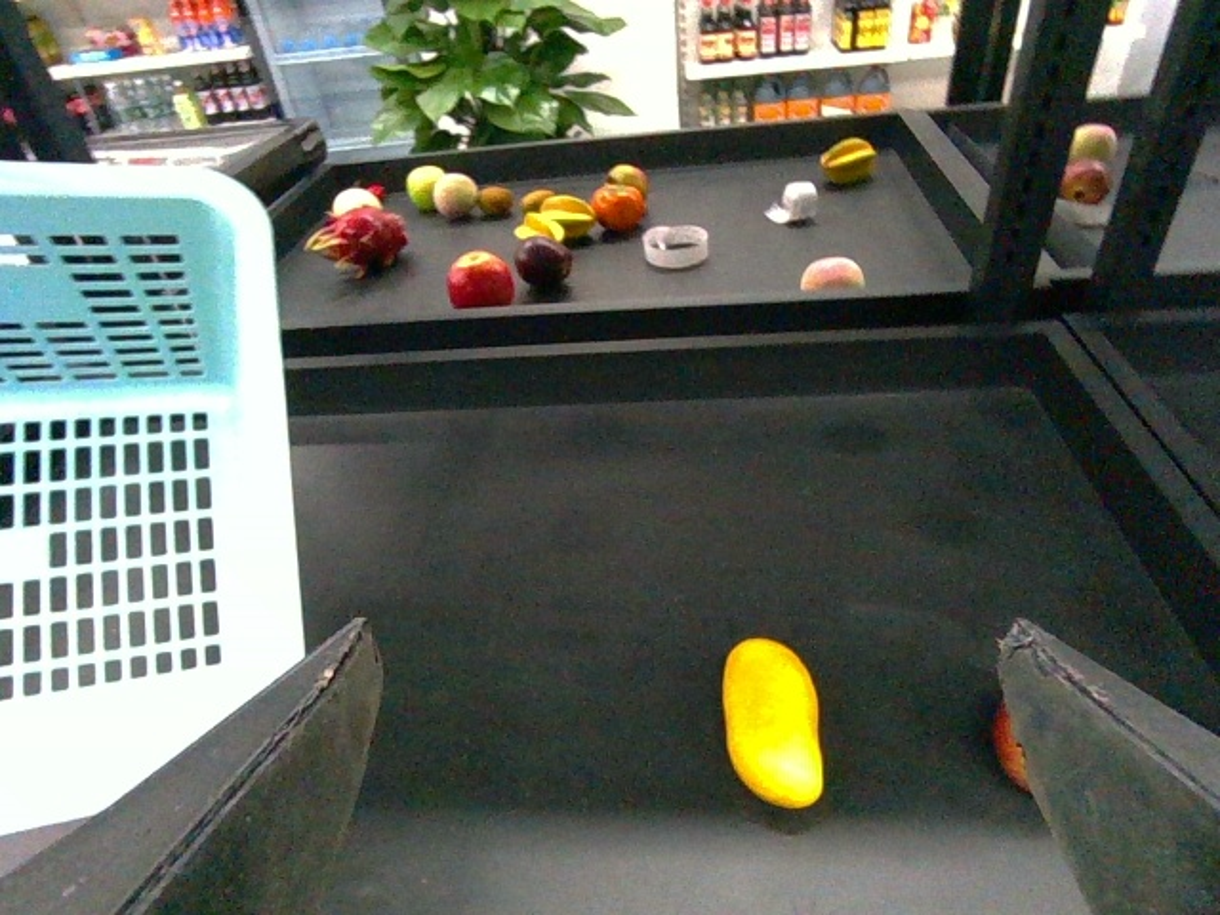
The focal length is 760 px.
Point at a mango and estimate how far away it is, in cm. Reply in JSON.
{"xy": [772, 719], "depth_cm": 49.5}
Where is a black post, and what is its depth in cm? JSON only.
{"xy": [1020, 155], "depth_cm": 70.7}
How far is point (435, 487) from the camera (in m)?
0.777
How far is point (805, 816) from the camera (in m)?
0.482
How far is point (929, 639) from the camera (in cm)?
57.2
